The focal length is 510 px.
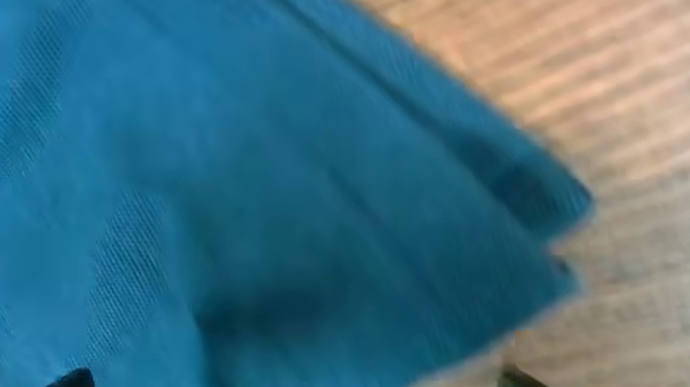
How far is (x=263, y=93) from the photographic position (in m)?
0.101

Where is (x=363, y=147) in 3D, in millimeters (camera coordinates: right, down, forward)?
(3, -9, 98)

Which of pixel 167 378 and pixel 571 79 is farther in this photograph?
pixel 167 378

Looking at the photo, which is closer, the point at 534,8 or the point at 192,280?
the point at 534,8

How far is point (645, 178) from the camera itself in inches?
3.50

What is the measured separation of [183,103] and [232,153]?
1.5 centimetres

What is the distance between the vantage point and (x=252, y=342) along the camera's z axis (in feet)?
0.364

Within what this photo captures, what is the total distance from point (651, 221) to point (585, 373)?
0.030 m

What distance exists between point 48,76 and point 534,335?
0.116 meters

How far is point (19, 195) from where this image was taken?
11.9 cm

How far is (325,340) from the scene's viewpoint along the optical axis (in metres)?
0.107

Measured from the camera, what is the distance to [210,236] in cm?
10.8

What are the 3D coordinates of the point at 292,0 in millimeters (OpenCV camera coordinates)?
(-10, -36, 97)

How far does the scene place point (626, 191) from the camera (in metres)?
0.090

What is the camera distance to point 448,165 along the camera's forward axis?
95 millimetres

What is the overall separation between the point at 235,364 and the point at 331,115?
6.0 centimetres

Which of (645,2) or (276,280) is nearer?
(645,2)

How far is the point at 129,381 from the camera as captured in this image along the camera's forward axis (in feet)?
0.393

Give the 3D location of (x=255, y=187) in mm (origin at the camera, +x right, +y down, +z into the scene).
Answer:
(-18, -1, 104)

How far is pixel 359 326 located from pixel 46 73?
90mm

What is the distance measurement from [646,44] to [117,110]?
10.1 cm
